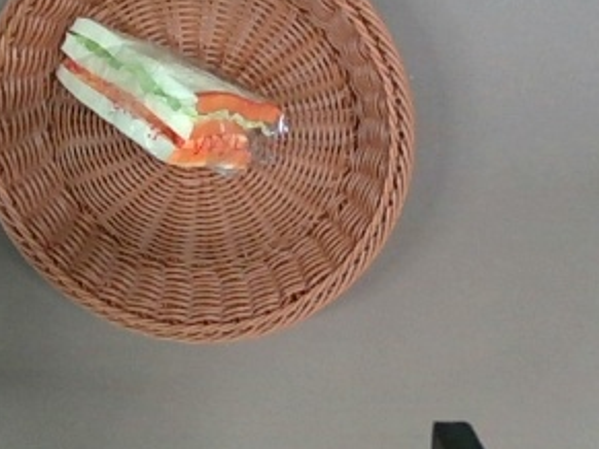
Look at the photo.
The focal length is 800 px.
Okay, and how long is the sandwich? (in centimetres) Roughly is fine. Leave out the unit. 15
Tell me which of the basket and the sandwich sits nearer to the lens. sandwich
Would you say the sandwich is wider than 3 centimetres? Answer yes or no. Yes.
